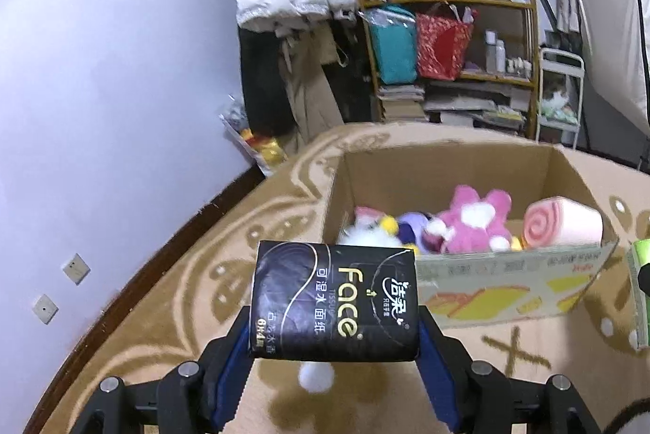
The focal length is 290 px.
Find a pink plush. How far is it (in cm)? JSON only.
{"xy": [472, 224], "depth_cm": 22.9}
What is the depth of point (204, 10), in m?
0.866
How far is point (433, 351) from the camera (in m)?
0.084
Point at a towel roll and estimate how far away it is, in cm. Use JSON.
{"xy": [562, 224], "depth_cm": 17.2}
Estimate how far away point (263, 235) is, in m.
0.409
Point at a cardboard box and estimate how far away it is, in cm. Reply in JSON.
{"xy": [503, 278], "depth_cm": 18.4}
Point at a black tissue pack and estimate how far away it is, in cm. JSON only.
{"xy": [335, 304], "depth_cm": 10.0}
